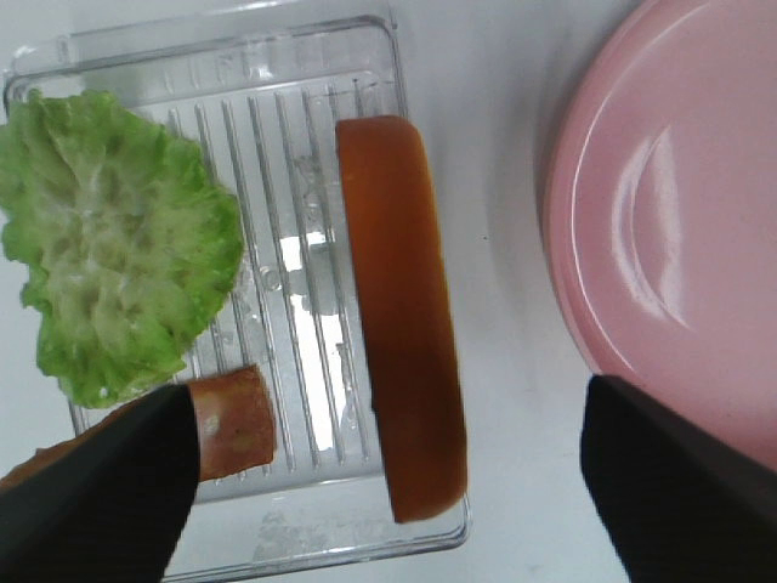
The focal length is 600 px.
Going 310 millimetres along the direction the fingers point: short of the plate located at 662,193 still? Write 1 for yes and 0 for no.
0

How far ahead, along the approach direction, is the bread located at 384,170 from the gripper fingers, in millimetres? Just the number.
18

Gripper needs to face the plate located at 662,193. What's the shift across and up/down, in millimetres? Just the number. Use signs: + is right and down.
116, -11

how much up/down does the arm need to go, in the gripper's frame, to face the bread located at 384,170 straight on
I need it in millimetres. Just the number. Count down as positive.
-47

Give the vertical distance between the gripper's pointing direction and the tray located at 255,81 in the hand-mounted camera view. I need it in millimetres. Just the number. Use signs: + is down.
-55

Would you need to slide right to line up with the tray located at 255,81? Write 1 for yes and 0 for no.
0

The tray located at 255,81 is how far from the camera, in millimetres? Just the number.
249

